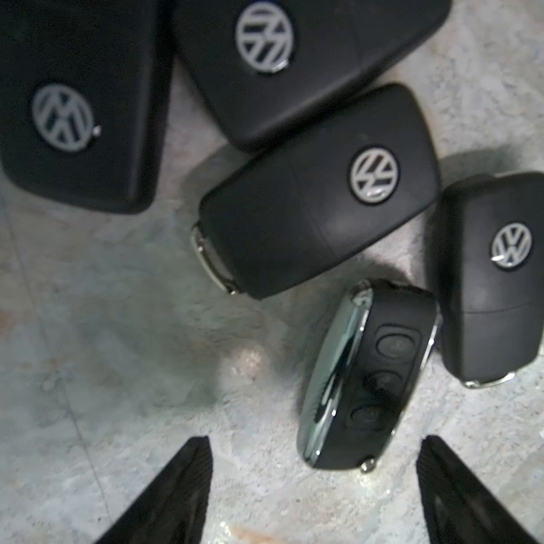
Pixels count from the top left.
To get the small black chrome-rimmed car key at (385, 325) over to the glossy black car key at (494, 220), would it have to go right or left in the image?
right
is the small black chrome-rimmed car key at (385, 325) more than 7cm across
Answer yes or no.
no
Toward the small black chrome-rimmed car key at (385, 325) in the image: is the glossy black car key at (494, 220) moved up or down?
down
